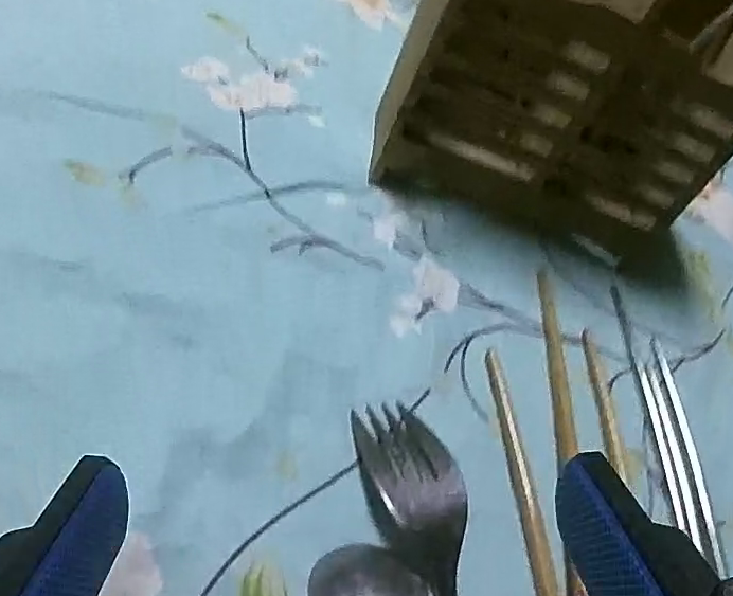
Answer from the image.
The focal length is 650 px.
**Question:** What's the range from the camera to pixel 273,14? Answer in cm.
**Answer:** 34.0 cm.

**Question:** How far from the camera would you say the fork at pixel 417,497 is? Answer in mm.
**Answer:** 205 mm.

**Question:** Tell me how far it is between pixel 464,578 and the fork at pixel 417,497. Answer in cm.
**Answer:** 3.1 cm.

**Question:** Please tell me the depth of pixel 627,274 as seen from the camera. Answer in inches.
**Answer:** 12.2 in.

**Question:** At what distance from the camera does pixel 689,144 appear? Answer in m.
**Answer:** 0.255 m.

